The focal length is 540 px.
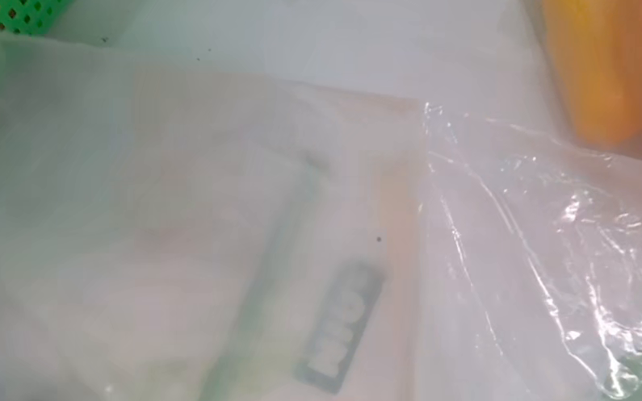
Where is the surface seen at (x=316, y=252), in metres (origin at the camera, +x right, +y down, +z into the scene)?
(0.000, 0.027, 0.283)

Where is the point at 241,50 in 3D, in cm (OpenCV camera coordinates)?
(-3.8, -7.0, 31.0)

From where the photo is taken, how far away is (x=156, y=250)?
0.925 feet

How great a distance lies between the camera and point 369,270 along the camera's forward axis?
0.918 ft

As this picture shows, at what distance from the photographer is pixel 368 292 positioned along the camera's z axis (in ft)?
0.909

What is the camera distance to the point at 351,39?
0.313m

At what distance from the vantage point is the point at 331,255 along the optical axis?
283mm

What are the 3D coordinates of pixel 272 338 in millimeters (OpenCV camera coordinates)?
(-23, 66, 273)

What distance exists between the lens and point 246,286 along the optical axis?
279mm

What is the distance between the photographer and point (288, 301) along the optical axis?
27.7cm

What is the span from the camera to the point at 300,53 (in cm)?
31.0

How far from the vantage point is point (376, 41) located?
313mm
